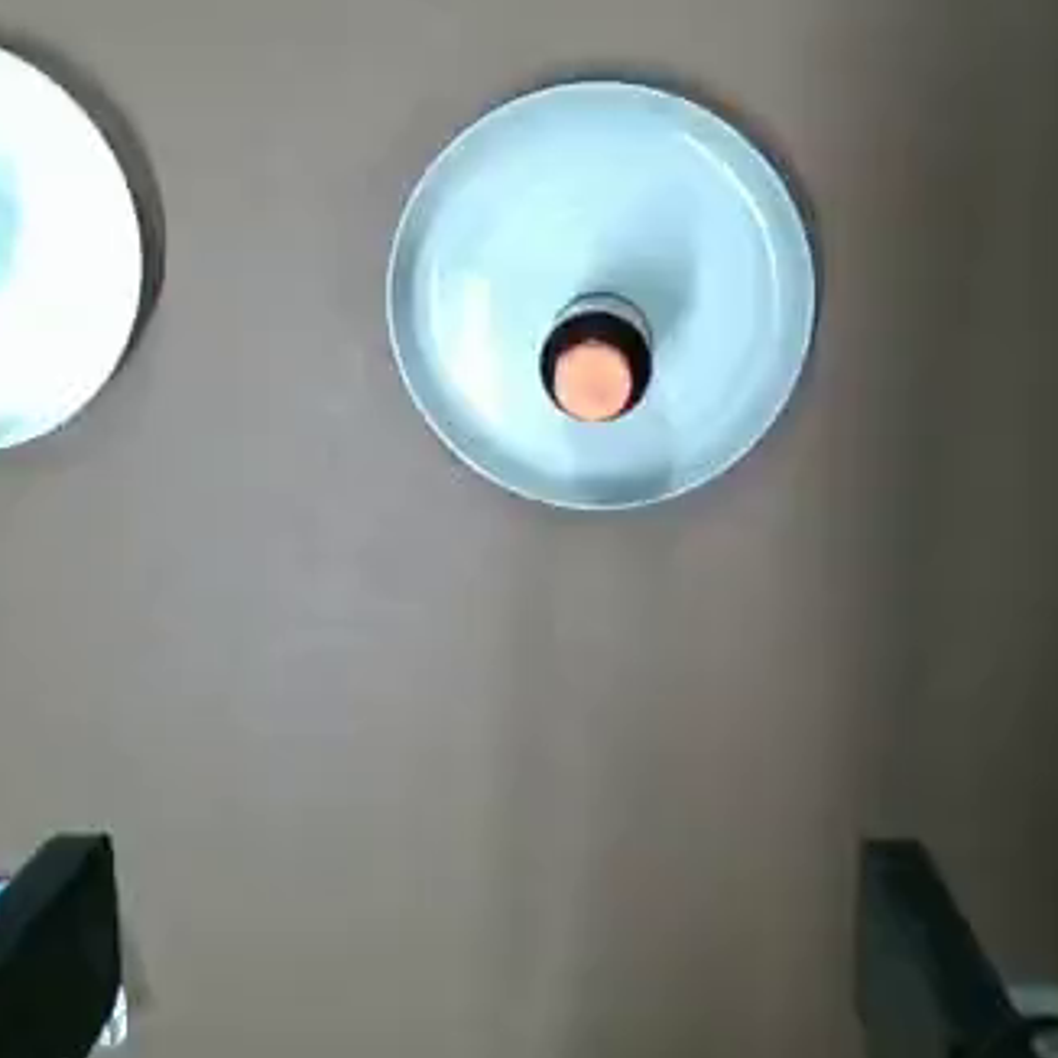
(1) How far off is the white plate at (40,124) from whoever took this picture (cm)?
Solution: 54.3 centimetres
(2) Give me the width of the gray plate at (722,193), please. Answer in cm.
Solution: 18.6 centimetres
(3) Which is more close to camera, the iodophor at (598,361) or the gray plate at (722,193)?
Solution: the iodophor
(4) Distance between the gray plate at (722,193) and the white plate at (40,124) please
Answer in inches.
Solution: 11.7 inches
